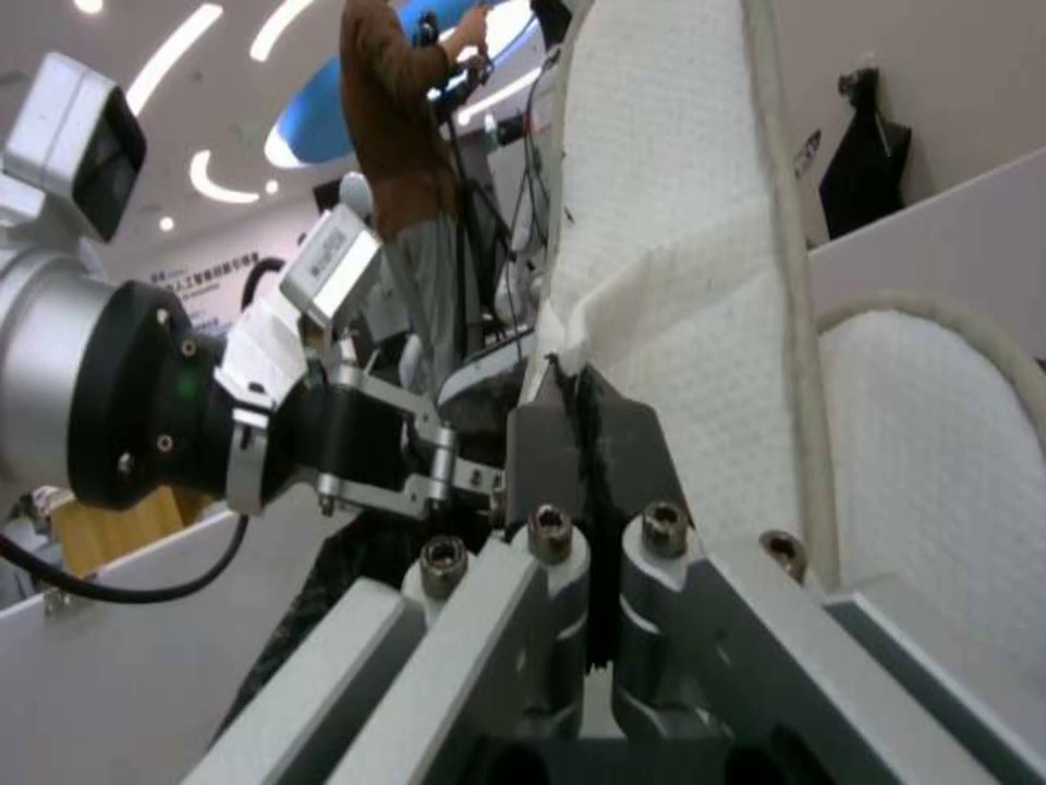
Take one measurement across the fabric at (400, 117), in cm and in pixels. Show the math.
True size ≈ 29.0 cm
Edge pixels: (346, 121), (433, 116)
Apparent size = √((433 − 346)² + (121 − 116)²) = 87 px
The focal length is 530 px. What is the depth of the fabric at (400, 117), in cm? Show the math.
Distance from the camera = focal length × true size ÷ apparent size = 530 × 29.0 ÷ 87 = 176.7 cm
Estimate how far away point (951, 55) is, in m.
1.120
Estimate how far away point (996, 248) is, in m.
0.656
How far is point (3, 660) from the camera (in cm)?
47.1
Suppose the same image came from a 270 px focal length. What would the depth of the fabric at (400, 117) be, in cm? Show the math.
Distance from the camera = focal length × true size ÷ apparent size = 270 × 29.0 ÷ 87 = 90.0 cm
